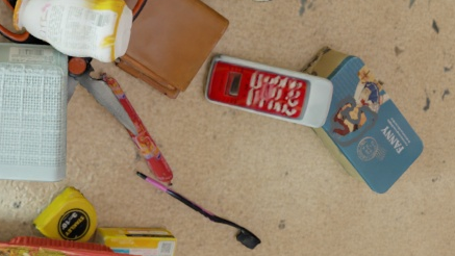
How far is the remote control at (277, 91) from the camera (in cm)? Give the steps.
Edges: (206, 77), (330, 106)
Real size across the view ~ 13.9 cm
Size in the image = sqrt((330 - 206)**2 + (106 - 77)**2) = 127 px
Focal length ~ 960 px
Distance from the camera = focal length * real size / size in the image = 960 * 13.9 / 127 = 105.1 cm
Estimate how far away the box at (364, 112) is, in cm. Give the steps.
Edges: (310, 62), (403, 174)
Real size across the view ~ 17.0 cm
Size in the image = sqrt((403 - 310)**2 + (174 - 62)**2) = 146 px
Distance from the camera = focal length * real size / size in the image = 960 * 17.0 / 146 = 111.8 cm
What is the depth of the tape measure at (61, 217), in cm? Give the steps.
Edges: (33, 221), (97, 221)
Real size across the view ~ 6.7 cm
Size in the image = 97 - 33 = 64 px
Distance from the camera = focal length * real size / size in the image = 960 * 6.7 / 64 = 100.5 cm
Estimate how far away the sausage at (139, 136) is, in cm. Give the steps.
Edges: (102, 73), (170, 184)
Real size across the view ~ 13.9 cm
Size in the image = sqrt((170 - 102)**2 + (184 - 73)**2) = 130 px
Distance from the camera = focal length * real size / size in the image = 960 * 13.9 / 130 = 102.6 cm
